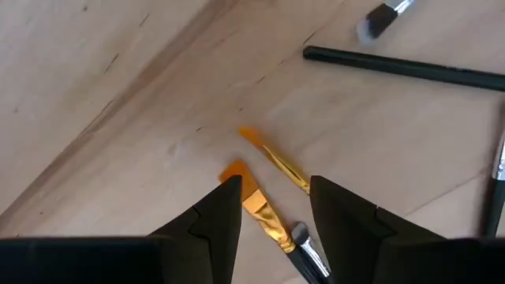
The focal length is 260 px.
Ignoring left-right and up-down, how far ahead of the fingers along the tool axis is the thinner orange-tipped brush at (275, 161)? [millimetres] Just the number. 9
